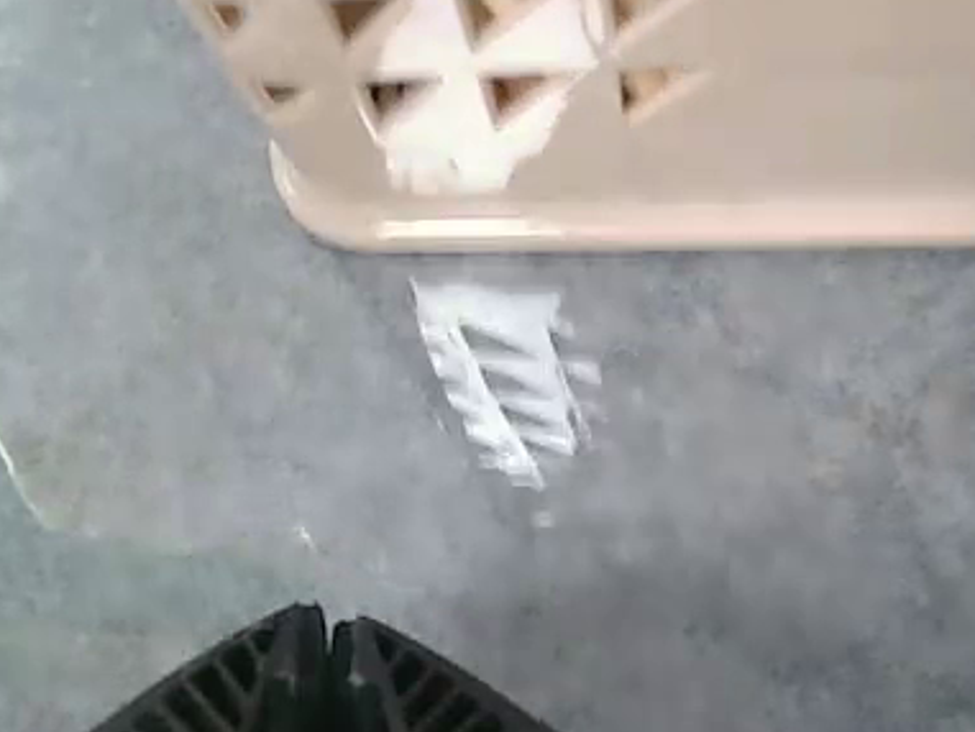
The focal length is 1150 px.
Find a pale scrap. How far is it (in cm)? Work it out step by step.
Pixel: (502, 374)
Endpoints: (446, 401), (557, 341)
Apparent size = √((557 - 446)² + (401 - 341)²) = 126 px
Actual size ≈ 1.8 cm
Distance from the camera = focal length × actual size / apparent size = 1150 × 1.8 / 126 = 16.4 cm
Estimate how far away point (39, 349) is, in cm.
18.9
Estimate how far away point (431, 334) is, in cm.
17.4
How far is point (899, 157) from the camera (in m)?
0.145
